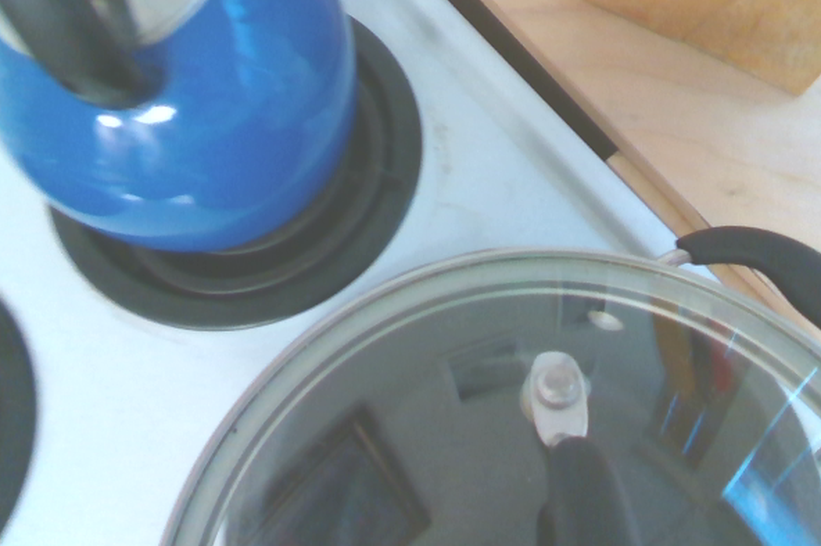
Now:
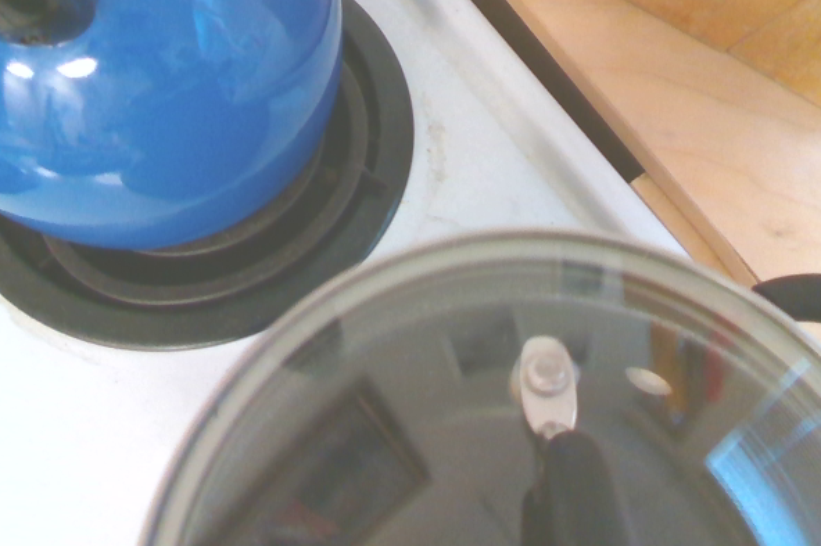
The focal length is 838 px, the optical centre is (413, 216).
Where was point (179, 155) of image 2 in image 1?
[235, 175]
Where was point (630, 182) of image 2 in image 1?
[606, 160]
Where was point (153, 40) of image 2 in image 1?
[209, 91]
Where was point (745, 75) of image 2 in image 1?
[700, 60]
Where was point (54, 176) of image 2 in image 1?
[138, 200]
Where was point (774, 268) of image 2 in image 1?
[728, 220]
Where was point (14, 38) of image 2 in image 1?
[108, 106]
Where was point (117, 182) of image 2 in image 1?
[187, 200]
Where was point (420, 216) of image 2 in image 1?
[433, 204]
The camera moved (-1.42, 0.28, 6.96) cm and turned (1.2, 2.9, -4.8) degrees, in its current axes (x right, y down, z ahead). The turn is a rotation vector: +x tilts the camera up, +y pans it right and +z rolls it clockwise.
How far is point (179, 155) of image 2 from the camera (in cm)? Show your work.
Same point in image 1: (235, 175)
Lens distortion: small
Corrected for the turn = (235, 175) rotated by (-1.2, -2.9, 4.8) degrees = (194, 175)
Disparity in y = 175 - 155 = 20 px
Pixels from centre = 175 - 216 = -41 px
Depth = (focal length × move down - pixels from centre × move ahead) / disparity = (838 × 0.28 - (-41) × 6.96) / 20 = (234.64 - (-285.36)) / 20 = 520 / 20 = 26.0 cm
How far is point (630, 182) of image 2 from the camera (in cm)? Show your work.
Same point in image 1: (606, 160)
Lens distortion: small
Corrected for the turn = (606, 160) rotated by (-1.2, -2.9, 4.8) degrees = (565, 192)
Disparity in x = 565 - 630 = -65 px
Pixels from centre = 565 - 413 = 152 px
Depth = (focal length × move right - pixels from centre × move ahead) / disparity = (838 × (-1.42) - 152 × 6.96) / (-65) = (-1189.96 - 1057.92) / (-65) = -2247.88 / (-65) = 34.6 cm
